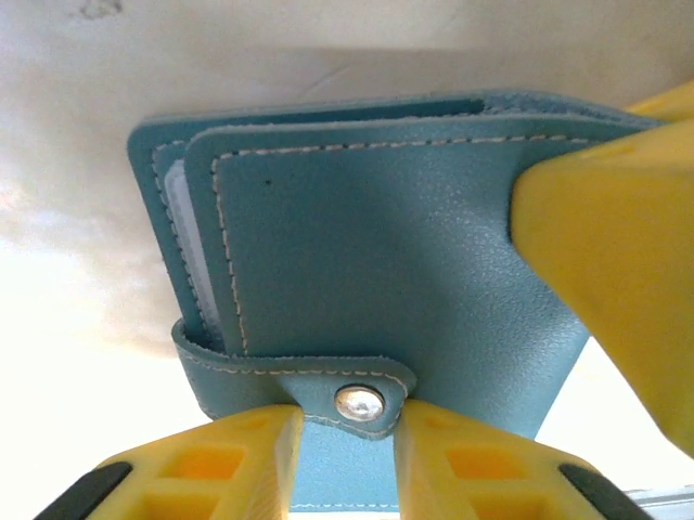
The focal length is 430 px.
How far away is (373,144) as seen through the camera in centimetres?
6.0

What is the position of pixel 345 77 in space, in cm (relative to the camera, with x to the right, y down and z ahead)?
(0.1, -2.9, 6.7)

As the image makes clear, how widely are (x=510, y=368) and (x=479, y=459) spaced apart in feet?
0.065

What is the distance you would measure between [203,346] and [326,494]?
58 millimetres

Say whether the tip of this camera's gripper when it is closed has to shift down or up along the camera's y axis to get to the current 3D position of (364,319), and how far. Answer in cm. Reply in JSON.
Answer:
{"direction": "up", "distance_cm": 2.4}

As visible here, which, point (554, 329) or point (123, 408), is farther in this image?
point (123, 408)

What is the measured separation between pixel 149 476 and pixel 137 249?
0.041 metres

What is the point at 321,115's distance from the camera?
6.5 centimetres

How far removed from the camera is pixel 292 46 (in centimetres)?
6.3

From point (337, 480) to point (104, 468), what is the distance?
0.063 meters

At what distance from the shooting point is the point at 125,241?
0.081 meters

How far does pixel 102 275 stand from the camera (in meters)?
0.085

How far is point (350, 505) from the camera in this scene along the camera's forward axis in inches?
4.63

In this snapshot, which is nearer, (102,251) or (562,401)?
(102,251)

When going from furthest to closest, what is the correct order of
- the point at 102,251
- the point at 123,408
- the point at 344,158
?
1. the point at 123,408
2. the point at 102,251
3. the point at 344,158

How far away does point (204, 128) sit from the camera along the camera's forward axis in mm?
66

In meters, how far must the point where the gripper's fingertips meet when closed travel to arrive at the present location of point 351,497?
0.036

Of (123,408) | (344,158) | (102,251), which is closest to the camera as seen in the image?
(344,158)

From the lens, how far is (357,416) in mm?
87

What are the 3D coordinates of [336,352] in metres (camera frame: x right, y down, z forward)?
(-0.001, 0.017, 0.082)

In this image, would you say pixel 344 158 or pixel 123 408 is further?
pixel 123 408

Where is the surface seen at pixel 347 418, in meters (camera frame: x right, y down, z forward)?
(0.002, 0.032, 0.088)

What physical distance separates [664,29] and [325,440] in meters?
0.100

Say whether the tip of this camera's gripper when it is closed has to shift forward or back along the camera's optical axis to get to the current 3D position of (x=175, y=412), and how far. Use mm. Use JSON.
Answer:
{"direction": "forward", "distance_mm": 21}

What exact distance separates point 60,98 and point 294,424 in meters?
0.070

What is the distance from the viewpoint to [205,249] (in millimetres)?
69

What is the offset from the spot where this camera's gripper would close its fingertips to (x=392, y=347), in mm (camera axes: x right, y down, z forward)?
(9, -18, -13)
